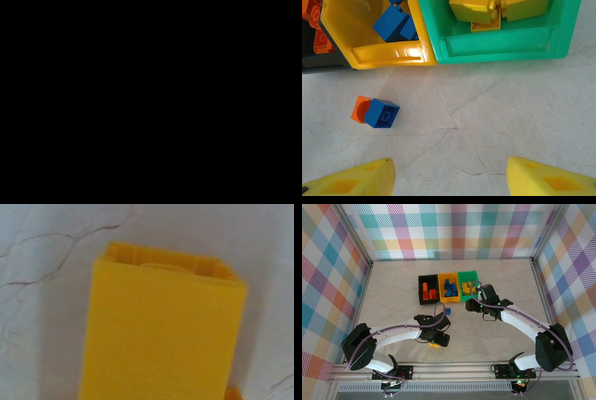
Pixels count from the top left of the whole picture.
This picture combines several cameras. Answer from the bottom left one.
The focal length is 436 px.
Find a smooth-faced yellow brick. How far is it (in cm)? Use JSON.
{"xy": [161, 342], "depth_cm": 9.1}
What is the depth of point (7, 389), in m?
0.124
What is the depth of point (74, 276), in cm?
11.6
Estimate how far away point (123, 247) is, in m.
0.113
